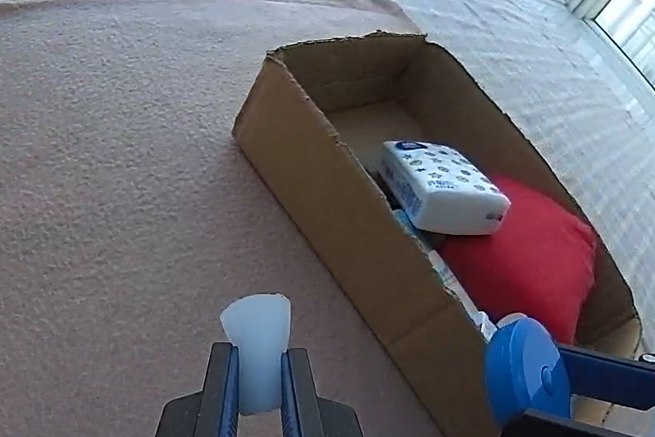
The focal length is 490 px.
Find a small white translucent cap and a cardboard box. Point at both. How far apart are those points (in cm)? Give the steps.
Small white translucent cap: pixel (257, 321), depth ≈ 12.4 cm
Cardboard box: pixel (315, 119), depth ≈ 22.3 cm
Offset in the image plane ≈ 7.9 cm
Depth offset = 22.3 − 12.4 = 9.9 cm
Distance = √(offset in the image plane² + depth offset²) = √(7.9² + 9.9²) = 12.7 cm
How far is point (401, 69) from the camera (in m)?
0.35
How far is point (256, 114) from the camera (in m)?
0.26
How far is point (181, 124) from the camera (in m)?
0.28
